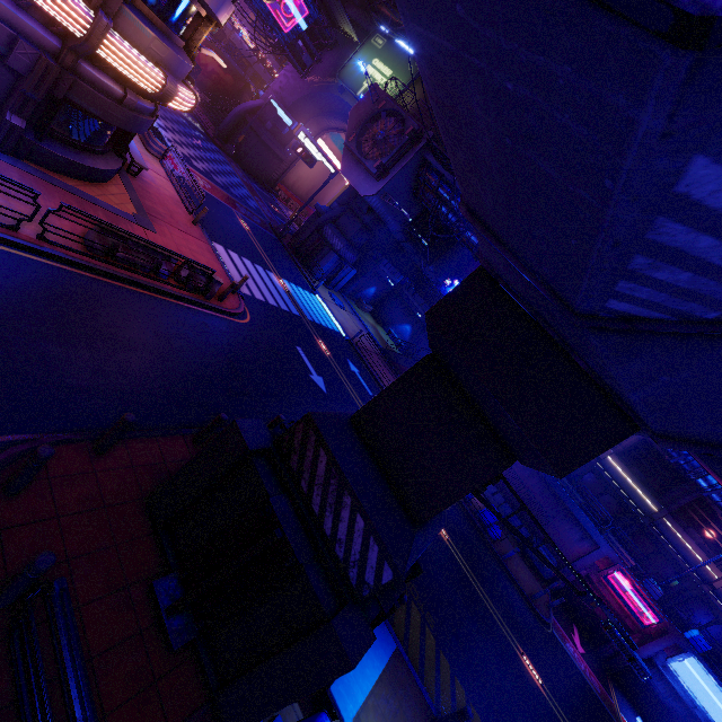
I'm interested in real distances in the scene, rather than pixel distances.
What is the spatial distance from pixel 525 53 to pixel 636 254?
120 cm

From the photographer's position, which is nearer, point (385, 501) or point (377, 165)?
point (385, 501)

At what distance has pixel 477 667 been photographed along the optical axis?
1208cm

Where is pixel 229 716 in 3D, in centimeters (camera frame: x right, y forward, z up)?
(-201, 551, -543)

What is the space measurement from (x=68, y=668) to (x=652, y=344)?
6.85 m

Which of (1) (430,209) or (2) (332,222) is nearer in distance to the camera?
(1) (430,209)

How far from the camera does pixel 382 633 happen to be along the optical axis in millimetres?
8414

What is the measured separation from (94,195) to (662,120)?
53.5 feet

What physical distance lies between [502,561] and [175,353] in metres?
20.0

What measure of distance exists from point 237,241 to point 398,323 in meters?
20.5

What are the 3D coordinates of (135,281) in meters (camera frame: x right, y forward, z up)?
(-7.05, 11.31, 2.49)

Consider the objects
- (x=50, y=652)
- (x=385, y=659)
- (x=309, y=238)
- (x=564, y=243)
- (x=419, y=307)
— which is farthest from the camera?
(x=419, y=307)

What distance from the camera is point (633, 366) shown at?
3.48m

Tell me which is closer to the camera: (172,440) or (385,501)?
(385,501)

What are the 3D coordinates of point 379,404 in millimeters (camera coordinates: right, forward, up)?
(326, 6320, -760)

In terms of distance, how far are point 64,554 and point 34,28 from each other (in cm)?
1275

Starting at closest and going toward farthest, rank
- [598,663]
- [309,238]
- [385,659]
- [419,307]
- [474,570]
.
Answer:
[385,659]
[474,570]
[598,663]
[309,238]
[419,307]

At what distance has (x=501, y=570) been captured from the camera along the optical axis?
1966 cm

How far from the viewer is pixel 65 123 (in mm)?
11570

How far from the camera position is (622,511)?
92.6 feet

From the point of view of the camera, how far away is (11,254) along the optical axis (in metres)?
8.60

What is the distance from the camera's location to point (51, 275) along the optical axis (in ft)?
29.8

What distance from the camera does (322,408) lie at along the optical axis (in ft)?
52.0
